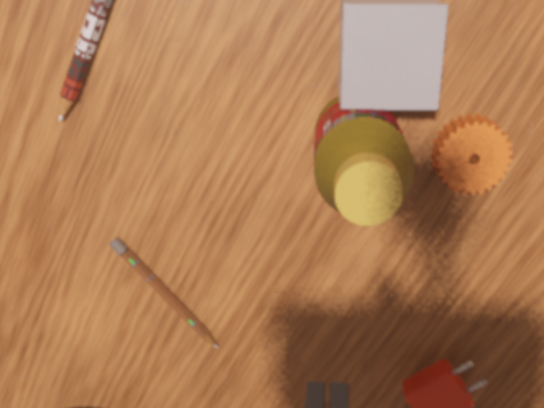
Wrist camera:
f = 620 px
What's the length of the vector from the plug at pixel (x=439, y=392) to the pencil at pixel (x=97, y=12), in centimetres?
around 30.8cm
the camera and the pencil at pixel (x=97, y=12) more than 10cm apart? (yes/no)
yes
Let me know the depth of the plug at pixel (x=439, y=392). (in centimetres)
around 39.9cm
